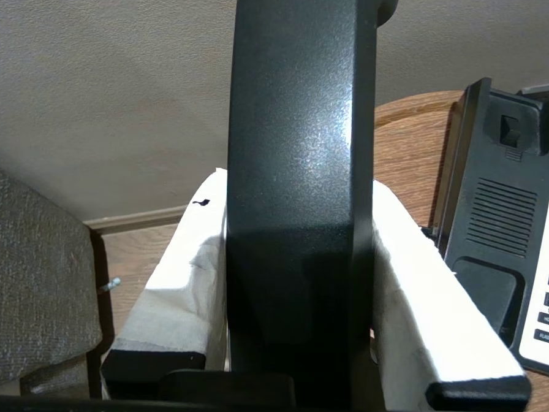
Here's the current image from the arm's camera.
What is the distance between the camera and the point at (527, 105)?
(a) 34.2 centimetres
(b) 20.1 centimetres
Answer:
a
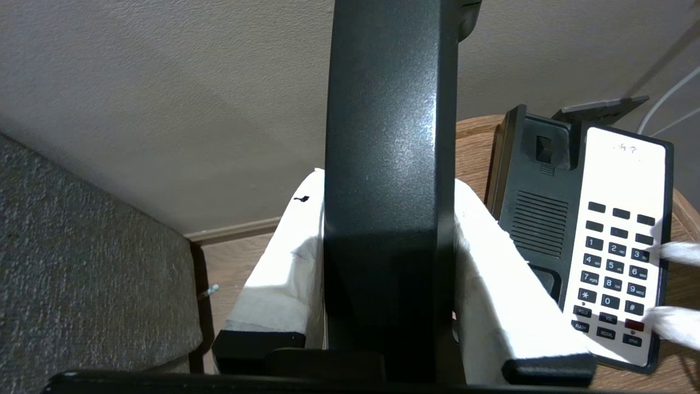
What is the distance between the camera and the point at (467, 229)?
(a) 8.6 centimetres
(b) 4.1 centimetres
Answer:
a
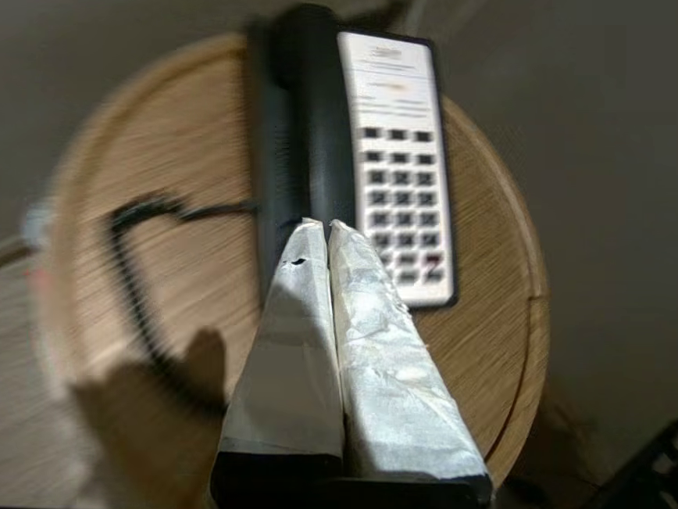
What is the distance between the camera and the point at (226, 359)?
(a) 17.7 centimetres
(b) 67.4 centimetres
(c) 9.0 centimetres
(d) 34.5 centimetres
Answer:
d
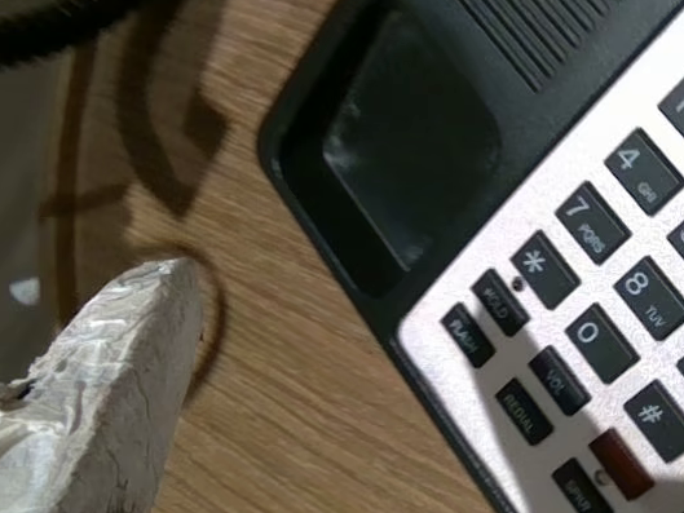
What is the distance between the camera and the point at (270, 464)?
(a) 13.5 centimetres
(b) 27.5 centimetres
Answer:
b
